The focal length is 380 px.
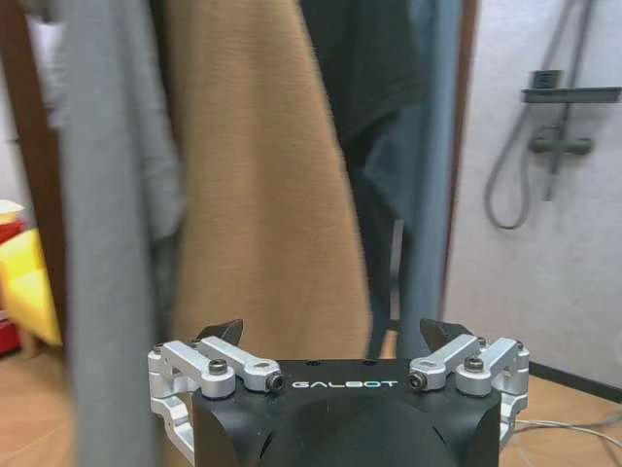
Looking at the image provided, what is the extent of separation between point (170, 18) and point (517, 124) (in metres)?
1.459

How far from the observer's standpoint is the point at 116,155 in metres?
0.215

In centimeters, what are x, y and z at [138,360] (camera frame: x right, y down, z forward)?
(-10.9, 7.6, 23.7)

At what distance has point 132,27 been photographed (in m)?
0.225

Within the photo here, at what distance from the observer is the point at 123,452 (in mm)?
235

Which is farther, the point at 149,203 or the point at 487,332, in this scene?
the point at 487,332

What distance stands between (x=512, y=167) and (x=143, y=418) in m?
1.541

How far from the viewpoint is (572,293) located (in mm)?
1447

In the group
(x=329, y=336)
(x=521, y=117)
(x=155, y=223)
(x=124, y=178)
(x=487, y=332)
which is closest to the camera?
(x=124, y=178)

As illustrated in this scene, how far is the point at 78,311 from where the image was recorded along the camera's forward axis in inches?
8.98

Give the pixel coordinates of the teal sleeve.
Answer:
(429,175)

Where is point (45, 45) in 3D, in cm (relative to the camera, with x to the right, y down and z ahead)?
(-25.3, -18.2, 35.8)

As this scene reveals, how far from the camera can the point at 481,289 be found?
1630 millimetres

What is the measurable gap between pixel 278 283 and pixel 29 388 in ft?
5.500

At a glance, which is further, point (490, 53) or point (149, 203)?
point (490, 53)

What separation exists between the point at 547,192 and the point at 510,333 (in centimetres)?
59.1

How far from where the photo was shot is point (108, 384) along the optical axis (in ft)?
0.754

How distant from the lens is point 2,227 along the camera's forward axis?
1.512 meters
